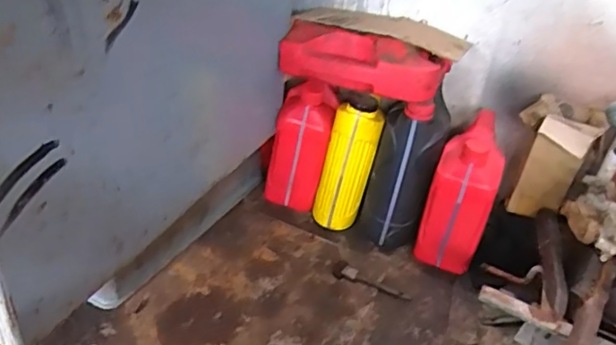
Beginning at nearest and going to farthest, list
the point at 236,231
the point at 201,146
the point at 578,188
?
1. the point at 201,146
2. the point at 578,188
3. the point at 236,231

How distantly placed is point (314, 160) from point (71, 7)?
0.623 meters

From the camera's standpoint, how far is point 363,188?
1.081m

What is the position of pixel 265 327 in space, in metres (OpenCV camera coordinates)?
(-0.071, 0.260, 0.920)

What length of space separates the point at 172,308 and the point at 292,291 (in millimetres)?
210

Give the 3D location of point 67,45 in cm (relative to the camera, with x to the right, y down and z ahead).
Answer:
(-24.1, -12.8, 55.2)

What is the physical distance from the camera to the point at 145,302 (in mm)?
938

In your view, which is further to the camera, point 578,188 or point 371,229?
point 371,229

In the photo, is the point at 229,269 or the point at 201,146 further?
the point at 229,269

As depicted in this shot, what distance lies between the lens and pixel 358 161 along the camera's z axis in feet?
3.402

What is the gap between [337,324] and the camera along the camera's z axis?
0.948 meters

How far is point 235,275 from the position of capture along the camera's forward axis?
100.9cm

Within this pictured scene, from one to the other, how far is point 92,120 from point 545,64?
0.784 m

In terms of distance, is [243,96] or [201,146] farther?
[243,96]

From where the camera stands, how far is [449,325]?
0.962m

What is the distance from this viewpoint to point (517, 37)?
98.7 cm

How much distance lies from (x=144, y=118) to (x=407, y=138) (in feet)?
1.553

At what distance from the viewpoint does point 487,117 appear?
41.33 inches

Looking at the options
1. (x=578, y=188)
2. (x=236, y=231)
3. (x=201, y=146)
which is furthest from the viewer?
(x=236, y=231)

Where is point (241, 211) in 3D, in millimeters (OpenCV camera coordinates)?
(-143, 84, 1178)

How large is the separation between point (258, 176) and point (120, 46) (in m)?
0.614

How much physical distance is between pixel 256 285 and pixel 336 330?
0.539 ft

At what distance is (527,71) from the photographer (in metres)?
1.009
